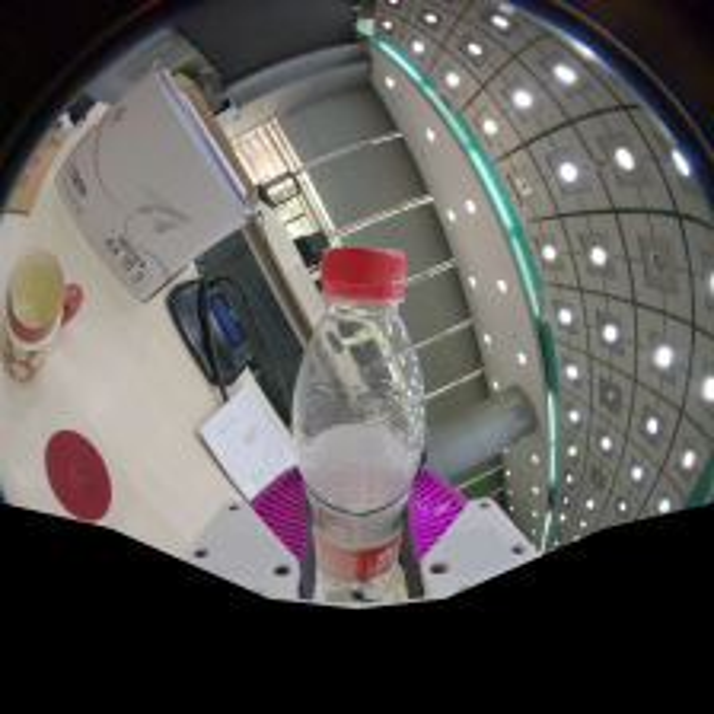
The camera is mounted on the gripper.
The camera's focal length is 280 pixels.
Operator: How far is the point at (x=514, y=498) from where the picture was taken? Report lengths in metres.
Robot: About 6.80 meters from the camera.
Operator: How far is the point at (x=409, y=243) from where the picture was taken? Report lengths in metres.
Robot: About 4.88 meters from the camera.
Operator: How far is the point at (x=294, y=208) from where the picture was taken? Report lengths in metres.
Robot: About 4.22 meters from the camera.
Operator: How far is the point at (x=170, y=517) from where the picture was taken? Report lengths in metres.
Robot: About 0.22 meters from the camera.
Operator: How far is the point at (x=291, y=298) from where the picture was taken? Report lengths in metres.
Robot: About 1.57 meters from the camera.
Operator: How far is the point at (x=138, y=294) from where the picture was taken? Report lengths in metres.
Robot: About 0.31 meters from the camera.
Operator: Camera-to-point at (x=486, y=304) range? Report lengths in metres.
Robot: 4.61 meters or so.
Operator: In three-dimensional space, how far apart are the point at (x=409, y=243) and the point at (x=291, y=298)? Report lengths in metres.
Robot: My estimate is 3.99 meters.
